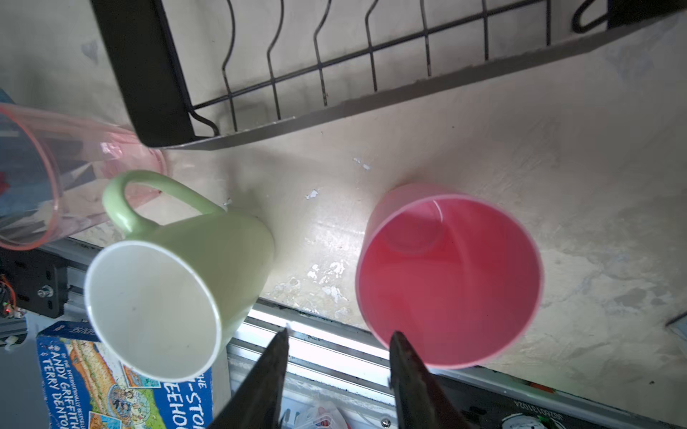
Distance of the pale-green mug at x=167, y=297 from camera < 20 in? yes
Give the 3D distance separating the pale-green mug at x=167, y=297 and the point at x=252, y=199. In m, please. ~0.094 m
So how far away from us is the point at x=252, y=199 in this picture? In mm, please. ~222 mm
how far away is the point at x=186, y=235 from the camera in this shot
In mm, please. ~141 mm
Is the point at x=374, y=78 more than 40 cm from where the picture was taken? no
